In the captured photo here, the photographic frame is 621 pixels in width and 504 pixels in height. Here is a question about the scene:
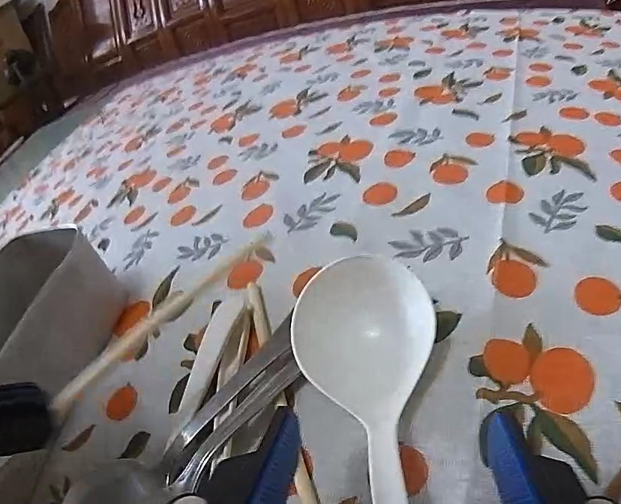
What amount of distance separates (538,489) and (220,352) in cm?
14.7

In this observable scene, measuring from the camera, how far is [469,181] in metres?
0.25

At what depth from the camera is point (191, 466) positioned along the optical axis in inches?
6.30

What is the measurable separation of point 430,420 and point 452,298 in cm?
5.8

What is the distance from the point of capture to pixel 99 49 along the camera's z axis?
166.7 cm

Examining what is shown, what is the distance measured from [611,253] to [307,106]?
29.7 centimetres

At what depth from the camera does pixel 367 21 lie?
1.04 meters

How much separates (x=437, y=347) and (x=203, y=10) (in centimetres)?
153.7

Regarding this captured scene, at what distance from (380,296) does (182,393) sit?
103mm

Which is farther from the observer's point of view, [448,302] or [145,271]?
[145,271]

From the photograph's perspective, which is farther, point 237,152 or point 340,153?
point 237,152

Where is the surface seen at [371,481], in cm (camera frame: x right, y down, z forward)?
(1.8, 7.4, 13.6)

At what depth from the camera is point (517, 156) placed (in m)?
0.25

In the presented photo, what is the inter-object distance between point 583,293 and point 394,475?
10.9 cm

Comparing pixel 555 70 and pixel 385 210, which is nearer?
pixel 385 210

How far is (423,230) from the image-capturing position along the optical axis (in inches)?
8.99

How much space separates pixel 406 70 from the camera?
0.41m

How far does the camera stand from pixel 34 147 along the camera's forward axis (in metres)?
0.84

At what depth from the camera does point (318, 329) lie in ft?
0.58

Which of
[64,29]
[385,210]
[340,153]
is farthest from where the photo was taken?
[64,29]

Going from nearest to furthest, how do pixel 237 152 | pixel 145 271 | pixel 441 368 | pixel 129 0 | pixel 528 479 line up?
pixel 528 479, pixel 441 368, pixel 145 271, pixel 237 152, pixel 129 0

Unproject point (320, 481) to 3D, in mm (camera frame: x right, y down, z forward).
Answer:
(1, 80, 149)

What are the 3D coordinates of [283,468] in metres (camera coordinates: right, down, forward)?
(-0.008, 0.051, 0.101)
